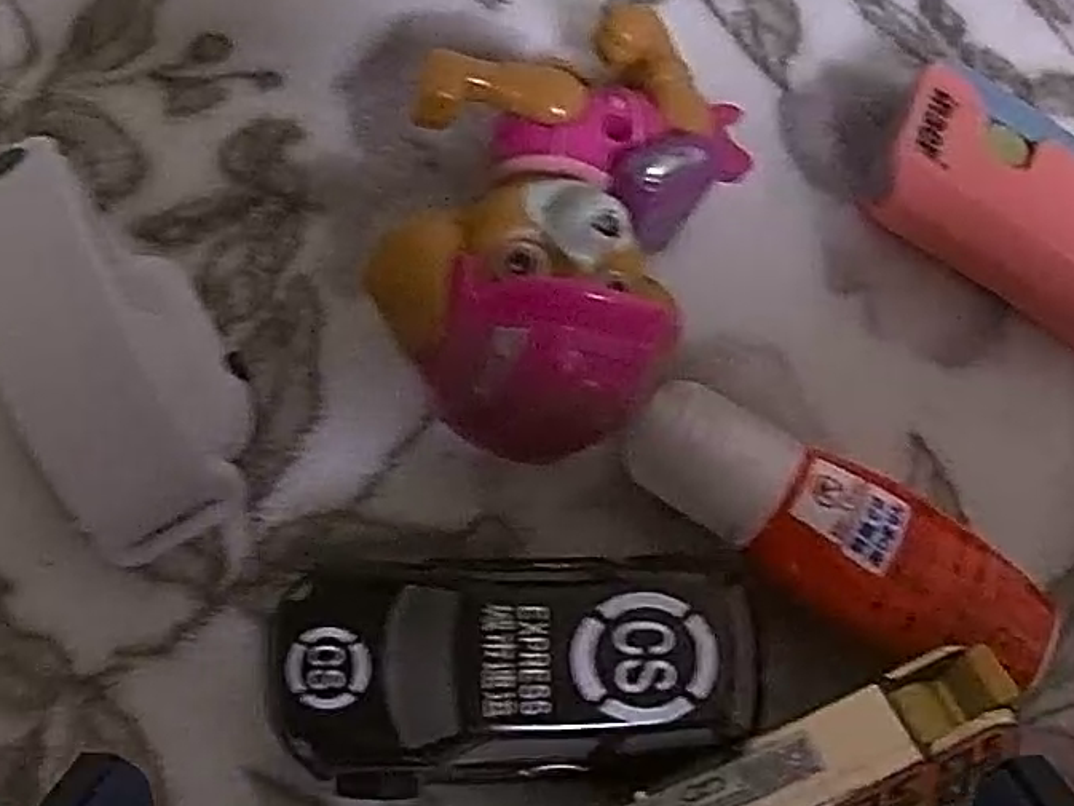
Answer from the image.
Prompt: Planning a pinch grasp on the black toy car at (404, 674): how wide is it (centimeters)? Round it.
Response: 3 cm

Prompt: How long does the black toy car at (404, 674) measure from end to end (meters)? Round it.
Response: 0.07 m

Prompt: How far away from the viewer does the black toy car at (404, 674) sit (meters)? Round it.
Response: 0.13 m

